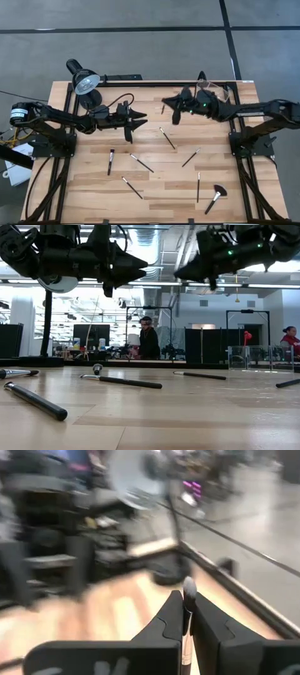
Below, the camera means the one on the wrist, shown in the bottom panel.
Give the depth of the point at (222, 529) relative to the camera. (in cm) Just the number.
297.3
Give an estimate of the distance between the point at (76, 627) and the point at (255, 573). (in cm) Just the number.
189.0
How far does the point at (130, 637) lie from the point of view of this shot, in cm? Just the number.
40.7
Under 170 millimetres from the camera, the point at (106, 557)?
no
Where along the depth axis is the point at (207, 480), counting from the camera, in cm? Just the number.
424.7
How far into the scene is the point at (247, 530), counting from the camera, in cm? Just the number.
283.8
